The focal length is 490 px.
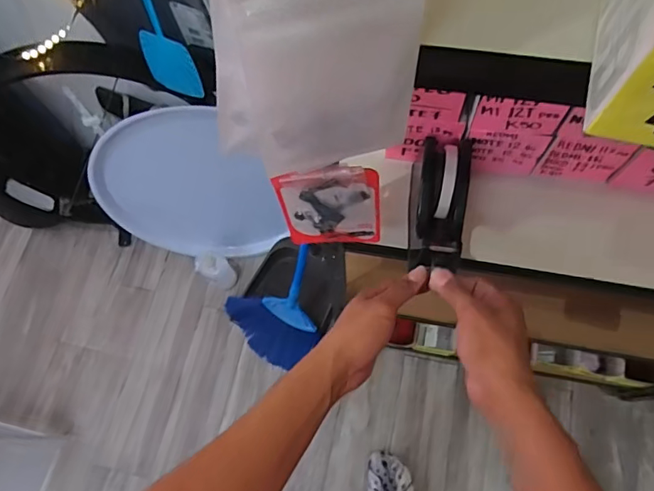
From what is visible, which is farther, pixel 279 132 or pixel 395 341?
pixel 395 341

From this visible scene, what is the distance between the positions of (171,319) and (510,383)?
1223 mm

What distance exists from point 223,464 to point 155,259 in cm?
123.1

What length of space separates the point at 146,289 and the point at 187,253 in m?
0.226

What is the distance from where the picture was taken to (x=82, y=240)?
5.150ft

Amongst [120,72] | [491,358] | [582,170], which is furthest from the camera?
[120,72]

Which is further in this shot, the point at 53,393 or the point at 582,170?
the point at 53,393

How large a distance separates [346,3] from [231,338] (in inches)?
49.77

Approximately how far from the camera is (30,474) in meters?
1.196

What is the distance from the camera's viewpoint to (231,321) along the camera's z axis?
4.723ft

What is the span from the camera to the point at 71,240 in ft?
5.142

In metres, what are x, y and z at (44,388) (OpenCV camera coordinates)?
(-0.801, 0.405, 1.399)

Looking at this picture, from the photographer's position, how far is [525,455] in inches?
15.13

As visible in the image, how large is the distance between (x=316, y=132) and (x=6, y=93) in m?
1.173

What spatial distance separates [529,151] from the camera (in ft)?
1.933

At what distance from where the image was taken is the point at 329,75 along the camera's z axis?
295 millimetres

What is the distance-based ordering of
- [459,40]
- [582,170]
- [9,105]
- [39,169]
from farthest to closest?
[39,169]
[9,105]
[582,170]
[459,40]

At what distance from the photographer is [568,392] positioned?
133.1 centimetres

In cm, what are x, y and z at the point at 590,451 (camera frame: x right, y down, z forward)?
(69.6, 54.3, 130.3)

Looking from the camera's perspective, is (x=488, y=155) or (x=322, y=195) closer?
(x=322, y=195)

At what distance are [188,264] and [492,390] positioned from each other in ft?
4.024

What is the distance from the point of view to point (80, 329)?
1457 mm

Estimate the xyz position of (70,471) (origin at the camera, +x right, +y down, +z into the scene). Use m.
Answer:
(-0.679, 0.598, 1.306)
